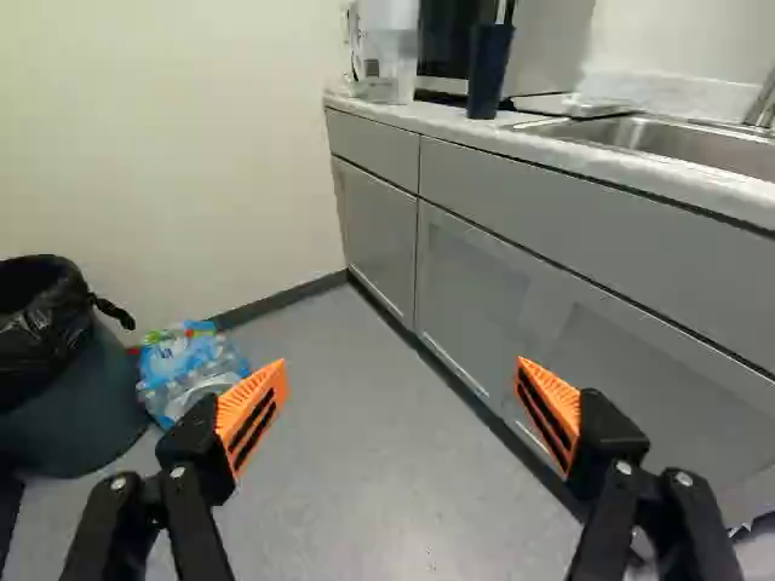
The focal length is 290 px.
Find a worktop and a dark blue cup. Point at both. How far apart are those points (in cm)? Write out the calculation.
Worktop: pixel (629, 165), depth ~ 41.2 cm
Dark blue cup: pixel (487, 72), depth ~ 60.9 cm
Offset across the image ~ 32.8 cm
Depth offset = 60.9 - 41.2 = 19.7 cm
Total distance = sqrt(offset across the image**2 + depth offset**2) = sqrt(32.8**2 + 19.7**2) = 38.3 cm
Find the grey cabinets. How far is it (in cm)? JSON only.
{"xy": [362, 230], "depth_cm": 119.6}
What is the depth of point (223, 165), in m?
1.00
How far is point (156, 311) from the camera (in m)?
1.12
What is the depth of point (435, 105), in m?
0.87
